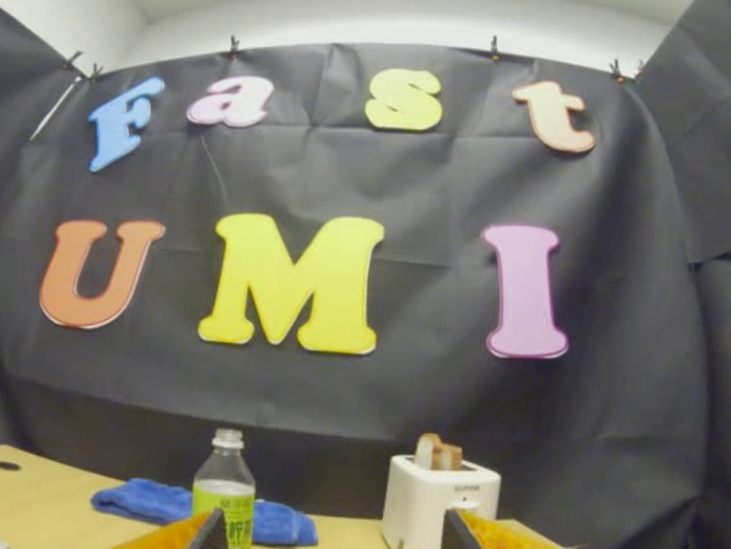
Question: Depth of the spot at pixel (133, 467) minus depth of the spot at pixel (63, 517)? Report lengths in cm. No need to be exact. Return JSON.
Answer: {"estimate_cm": 28}

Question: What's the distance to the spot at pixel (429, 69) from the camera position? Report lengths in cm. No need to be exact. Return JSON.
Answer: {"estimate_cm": 121}

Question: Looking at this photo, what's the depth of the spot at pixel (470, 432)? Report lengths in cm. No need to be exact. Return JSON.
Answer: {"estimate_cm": 72}

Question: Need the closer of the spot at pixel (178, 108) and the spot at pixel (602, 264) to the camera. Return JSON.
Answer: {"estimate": "spot at pixel (602, 264)"}

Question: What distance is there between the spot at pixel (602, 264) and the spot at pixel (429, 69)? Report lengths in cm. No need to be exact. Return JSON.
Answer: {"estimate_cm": 85}

